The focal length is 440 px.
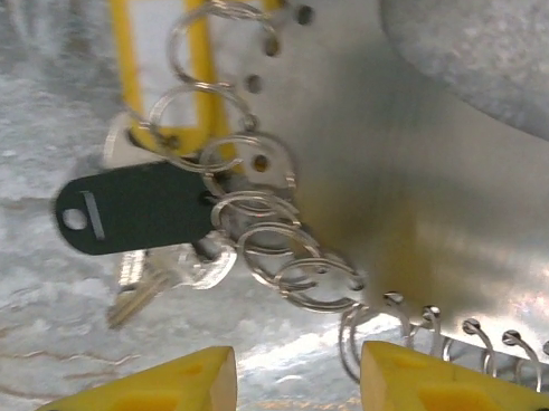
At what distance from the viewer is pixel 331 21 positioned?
96 millimetres

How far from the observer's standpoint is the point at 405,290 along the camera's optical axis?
0.10 metres

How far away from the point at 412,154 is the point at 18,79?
107mm

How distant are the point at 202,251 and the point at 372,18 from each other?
0.243ft

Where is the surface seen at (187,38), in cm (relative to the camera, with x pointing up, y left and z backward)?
(3.9, 2.0, -10.1)

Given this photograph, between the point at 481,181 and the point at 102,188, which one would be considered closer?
the point at 481,181

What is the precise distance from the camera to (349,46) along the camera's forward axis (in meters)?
0.10

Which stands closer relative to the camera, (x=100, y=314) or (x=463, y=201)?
(x=463, y=201)

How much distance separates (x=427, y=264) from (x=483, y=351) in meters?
0.03

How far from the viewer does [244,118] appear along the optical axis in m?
0.10

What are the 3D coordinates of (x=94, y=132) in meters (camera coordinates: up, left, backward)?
(0.020, 0.049, -0.121)

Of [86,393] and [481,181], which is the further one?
[481,181]

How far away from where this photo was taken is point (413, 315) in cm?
10.5

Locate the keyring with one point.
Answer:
(271, 239)

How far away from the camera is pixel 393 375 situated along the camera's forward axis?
0.07 meters

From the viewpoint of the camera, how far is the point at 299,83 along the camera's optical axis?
101mm

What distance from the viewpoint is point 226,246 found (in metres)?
0.12
